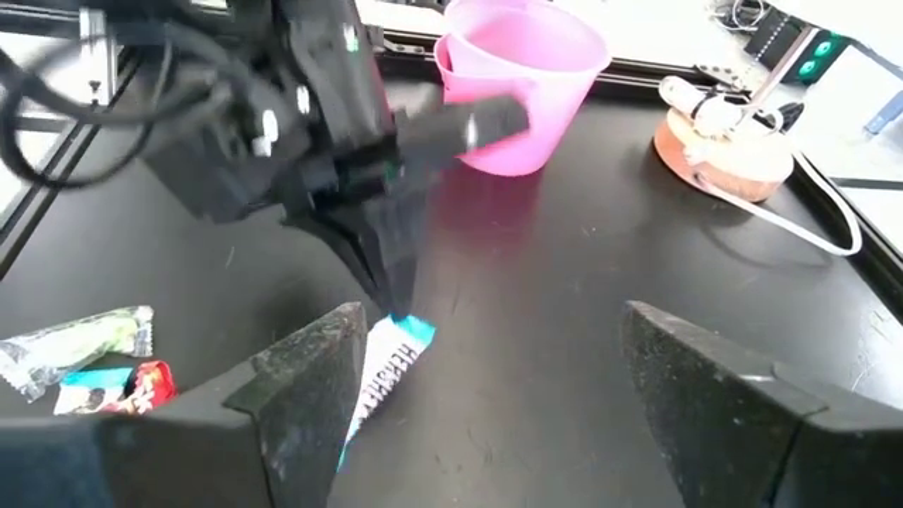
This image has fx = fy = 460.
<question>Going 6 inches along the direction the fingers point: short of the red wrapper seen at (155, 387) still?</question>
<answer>no</answer>
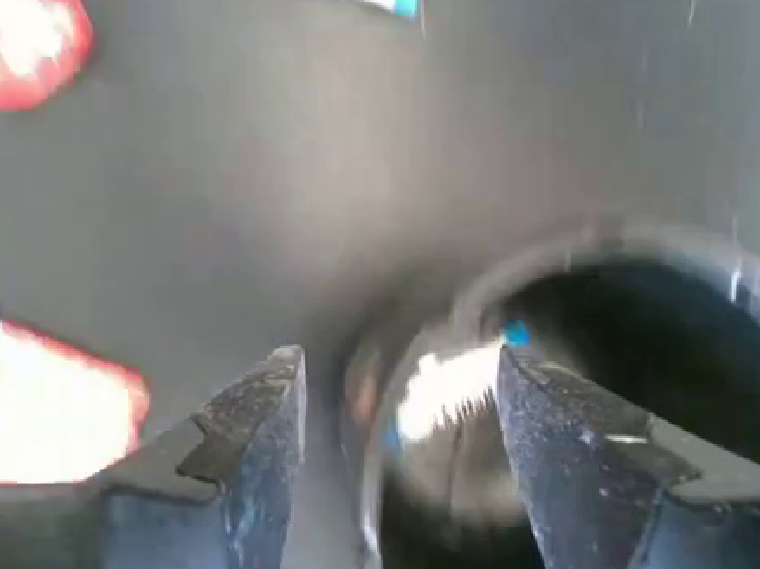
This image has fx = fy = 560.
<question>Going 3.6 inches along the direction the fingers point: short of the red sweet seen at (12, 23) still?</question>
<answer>yes</answer>
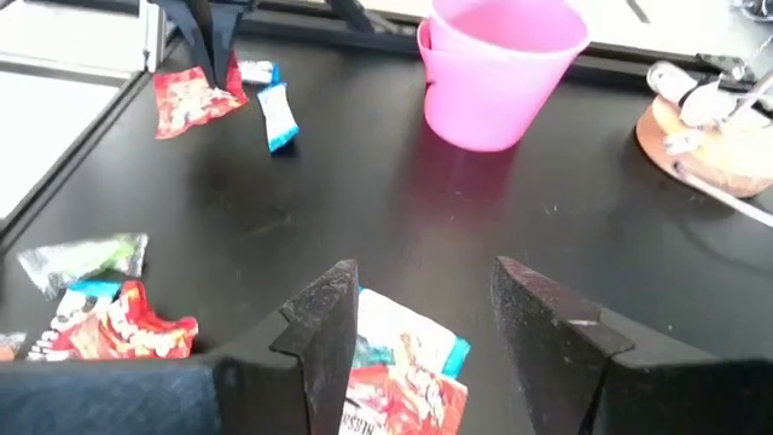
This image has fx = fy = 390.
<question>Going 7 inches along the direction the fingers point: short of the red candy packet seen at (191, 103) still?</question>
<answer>yes</answer>
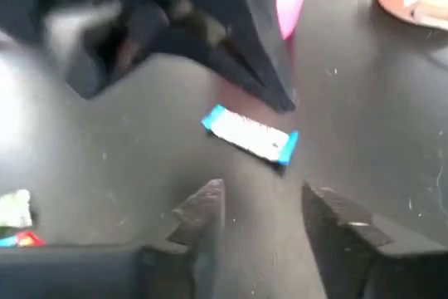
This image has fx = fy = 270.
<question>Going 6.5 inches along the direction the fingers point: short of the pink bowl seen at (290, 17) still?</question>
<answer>yes</answer>
